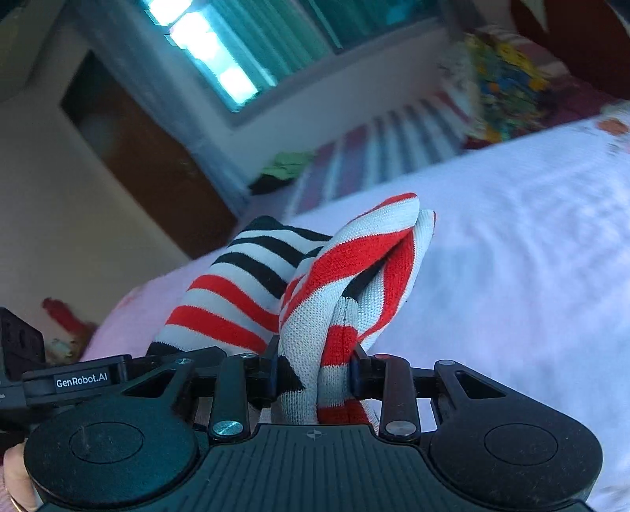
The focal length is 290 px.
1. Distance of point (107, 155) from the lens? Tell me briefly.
It's 2.03 m away.
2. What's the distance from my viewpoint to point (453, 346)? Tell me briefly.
About 0.21 m.
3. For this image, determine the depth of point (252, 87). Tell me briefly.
About 1.69 m.
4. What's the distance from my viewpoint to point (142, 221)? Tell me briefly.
Estimated at 2.46 m.
